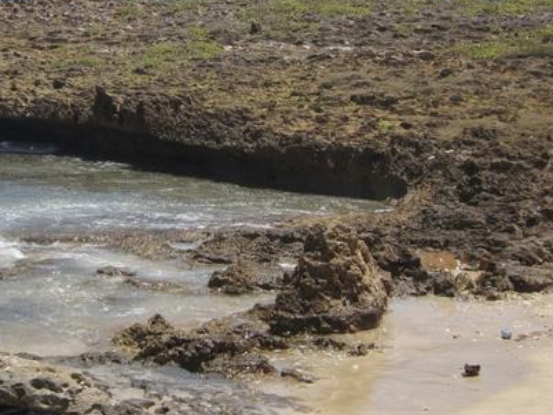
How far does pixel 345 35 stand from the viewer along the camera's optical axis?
25.9 meters

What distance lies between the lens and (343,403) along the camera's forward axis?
6913 millimetres

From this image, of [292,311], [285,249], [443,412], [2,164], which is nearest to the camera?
[443,412]

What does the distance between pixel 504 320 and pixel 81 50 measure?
1832cm

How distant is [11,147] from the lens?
22.6 m

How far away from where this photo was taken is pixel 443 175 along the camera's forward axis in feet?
50.6

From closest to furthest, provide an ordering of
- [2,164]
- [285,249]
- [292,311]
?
[292,311]
[285,249]
[2,164]

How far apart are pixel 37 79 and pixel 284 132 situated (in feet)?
24.5

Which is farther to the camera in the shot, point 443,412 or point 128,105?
point 128,105

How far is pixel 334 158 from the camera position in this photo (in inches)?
678

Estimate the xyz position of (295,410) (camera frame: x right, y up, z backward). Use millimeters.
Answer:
(115, -1307, -6717)

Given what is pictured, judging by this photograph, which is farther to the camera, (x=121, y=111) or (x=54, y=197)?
(x=121, y=111)

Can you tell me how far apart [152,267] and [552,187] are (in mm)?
6099

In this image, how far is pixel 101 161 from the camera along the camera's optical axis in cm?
2066

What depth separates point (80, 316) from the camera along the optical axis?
8879 millimetres

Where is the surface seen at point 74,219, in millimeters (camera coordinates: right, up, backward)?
(-2708, -160, -13625)

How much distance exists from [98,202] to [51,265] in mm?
4606

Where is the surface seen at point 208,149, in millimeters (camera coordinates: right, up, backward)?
(-1257, 1079, -18818)

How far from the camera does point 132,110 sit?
20.0 metres

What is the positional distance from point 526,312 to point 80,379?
4.62 meters

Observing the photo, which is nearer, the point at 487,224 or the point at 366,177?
the point at 487,224

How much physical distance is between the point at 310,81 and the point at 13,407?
15.9 meters

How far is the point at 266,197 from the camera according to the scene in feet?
54.9
